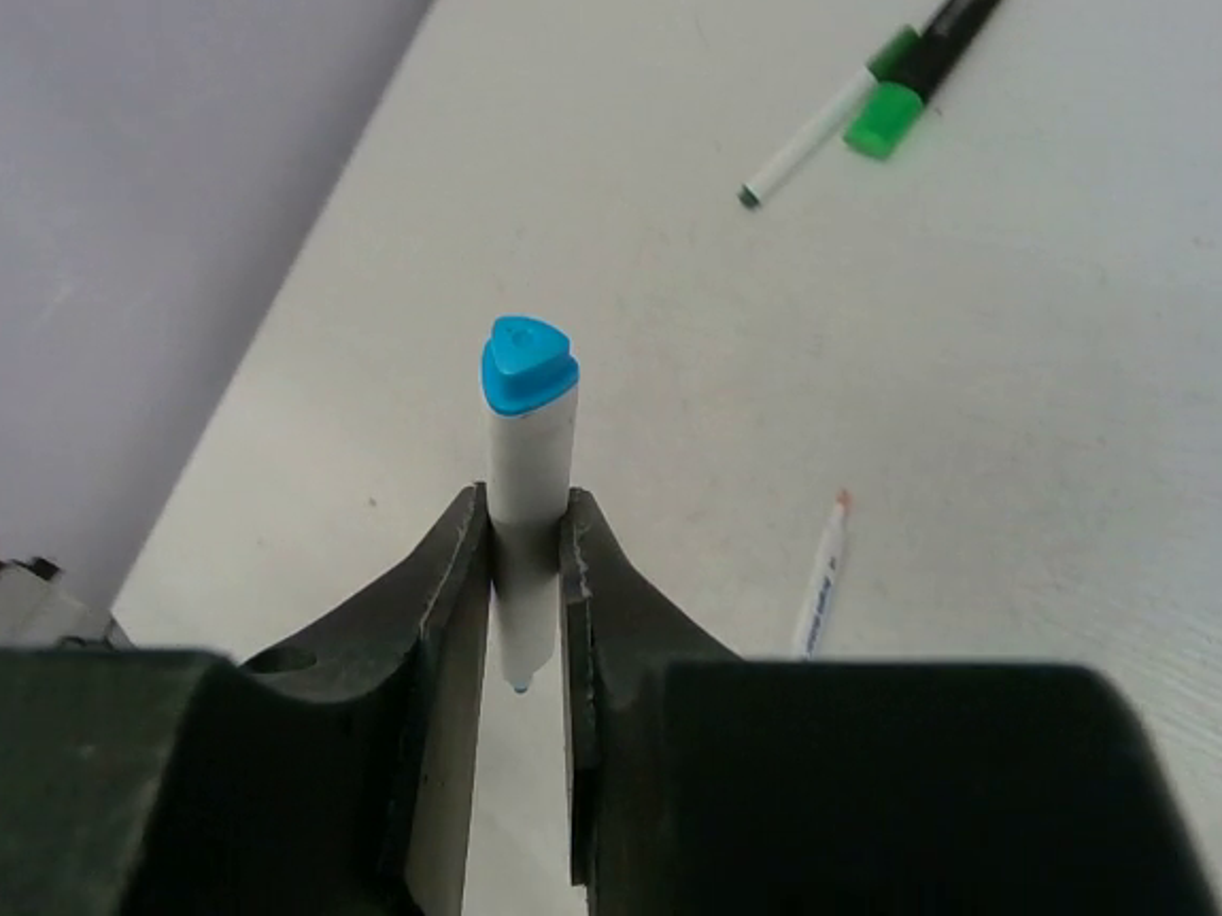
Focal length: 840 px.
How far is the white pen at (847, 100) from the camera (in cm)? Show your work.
Actual size ~ 12.2 cm
Edge pixels: (744, 204), (915, 33)
Size in the image = sqrt((915 - 744)**2 + (204 - 33)**2) = 242 px
Depth = focal length * actual size / size in the image = 840 * 12.2 / 242 = 42.3 cm
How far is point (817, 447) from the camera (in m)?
0.392
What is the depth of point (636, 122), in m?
0.544
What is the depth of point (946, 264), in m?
0.386
